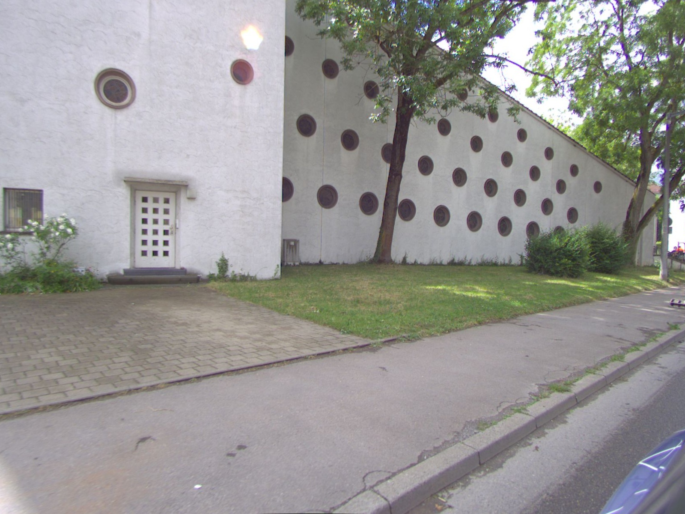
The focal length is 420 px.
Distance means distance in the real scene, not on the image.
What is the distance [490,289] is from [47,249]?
11.5 metres

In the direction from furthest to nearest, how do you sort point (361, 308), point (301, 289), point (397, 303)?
point (301, 289), point (397, 303), point (361, 308)

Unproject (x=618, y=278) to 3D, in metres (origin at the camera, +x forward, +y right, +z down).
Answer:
(17.44, 10.73, 0.79)

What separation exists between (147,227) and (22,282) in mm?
3230

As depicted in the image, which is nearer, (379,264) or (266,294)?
(266,294)

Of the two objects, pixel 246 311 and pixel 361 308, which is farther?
pixel 361 308

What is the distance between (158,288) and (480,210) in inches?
652

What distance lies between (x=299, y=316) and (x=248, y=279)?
5.08 meters

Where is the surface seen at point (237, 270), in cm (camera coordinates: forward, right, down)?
(1207, -303, 37)

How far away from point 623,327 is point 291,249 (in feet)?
36.0

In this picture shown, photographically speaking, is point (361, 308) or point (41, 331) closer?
point (41, 331)

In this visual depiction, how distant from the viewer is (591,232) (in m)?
20.6

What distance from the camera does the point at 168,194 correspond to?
1144 centimetres

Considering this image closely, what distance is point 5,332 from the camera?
17.3 ft

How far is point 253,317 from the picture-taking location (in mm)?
7203

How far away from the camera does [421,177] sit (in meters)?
20.1

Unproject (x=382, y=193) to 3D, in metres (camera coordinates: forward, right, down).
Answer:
(19.23, 1.78, -2.74)

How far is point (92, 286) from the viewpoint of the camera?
959 centimetres

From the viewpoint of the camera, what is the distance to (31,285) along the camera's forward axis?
8640mm

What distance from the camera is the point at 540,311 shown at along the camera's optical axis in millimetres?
9608

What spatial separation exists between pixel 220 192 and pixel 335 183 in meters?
7.29

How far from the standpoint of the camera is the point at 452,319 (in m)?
7.74

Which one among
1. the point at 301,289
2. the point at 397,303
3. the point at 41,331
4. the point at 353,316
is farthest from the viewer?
the point at 301,289
